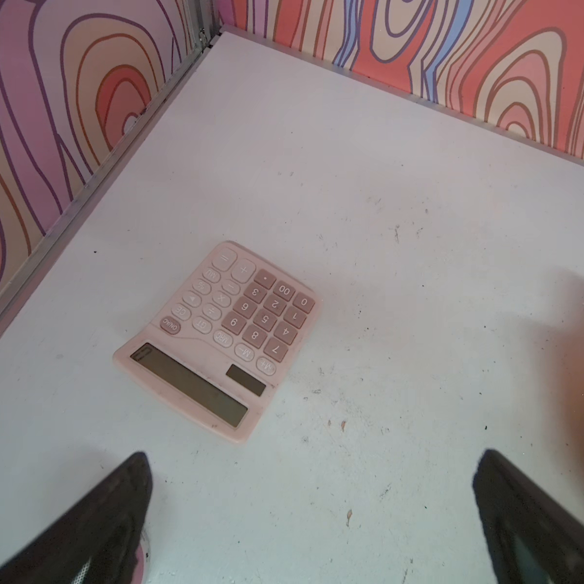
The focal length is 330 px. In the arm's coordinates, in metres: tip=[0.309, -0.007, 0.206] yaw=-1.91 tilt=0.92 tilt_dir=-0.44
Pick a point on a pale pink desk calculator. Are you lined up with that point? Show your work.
Pale pink desk calculator: at (216, 338)
Going straight down, the gripper lands at: (274, 462)
Error right in the image ~ -0.054 m
Error up in the image ~ 0.089 m
Image right, in the arm's axes = (cos(yaw), sin(yaw)) = (cos(-1.91), sin(-1.91)) = (-0.333, -0.943)
Image up, in the arm's axes = (-sin(yaw), cos(yaw)) = (0.943, -0.333)
Move = error right * image right + error up * image up = -0.054 * (-0.333, -0.943) + 0.089 * (0.943, -0.333) = (0.102, 0.021) m
Goal = tip + move = (0.309, -0.007) + (0.102, 0.021) = (0.411, 0.014) m
Distance to move = sqrt(0.102**2 + 0.021**2) = 0.104 m
Lined up (within 0.02 m)? 0.104 >= 0.02, so no
